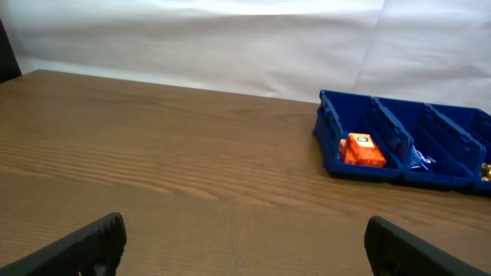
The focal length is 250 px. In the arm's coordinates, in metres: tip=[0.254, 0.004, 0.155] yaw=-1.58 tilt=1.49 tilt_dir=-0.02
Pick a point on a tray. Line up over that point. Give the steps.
Tray: at (383, 115)
Where the gripper would land: below the picture
Gap right in the picture ~ 0.220 m
Gap up in the picture ~ 0.310 m
Picture right, in the arm's axes = (cos(yaw), sin(yaw)) = (cos(-1.58), sin(-1.58)) = (-0.009, -1.000)
Picture up, in the arm's axes = (-sin(yaw), cos(yaw)) = (1.000, -0.009)
Move = gap right * picture right + gap up * picture up = 0.220 * (-0.009, -1.000) + 0.310 * (1.000, -0.009) = (0.308, -0.223) m
New position = tip + move = (0.254, 0.004) + (0.308, -0.223) = (0.562, -0.219) m
Distance to move = sqrt(0.308**2 + (-0.223)**2) = 0.380 m
Lined up already (within 0.02 m)? 0.380 >= 0.02, so no
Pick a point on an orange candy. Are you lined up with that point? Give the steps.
Orange candy: at (361, 149)
Where the gripper would land: below the picture
Gap right in the picture ~ 0.176 m
Gap up in the picture ~ 0.252 m
Picture right, in the arm's axes = (cos(yaw), sin(yaw)) = (cos(-1.58), sin(-1.58)) = (-0.009, -1.000)
Picture up, in the arm's axes = (-sin(yaw), cos(yaw)) = (1.000, -0.009)
Move = gap right * picture right + gap up * picture up = 0.176 * (-0.009, -1.000) + 0.252 * (1.000, -0.009) = (0.250, -0.178) m
New position = tip + move = (0.254, 0.004) + (0.250, -0.178) = (0.504, -0.174) m
Distance to move = sqrt(0.250**2 + (-0.178)**2) = 0.307 m
Lined up (within 0.02 m)? 0.307 >= 0.02, so no
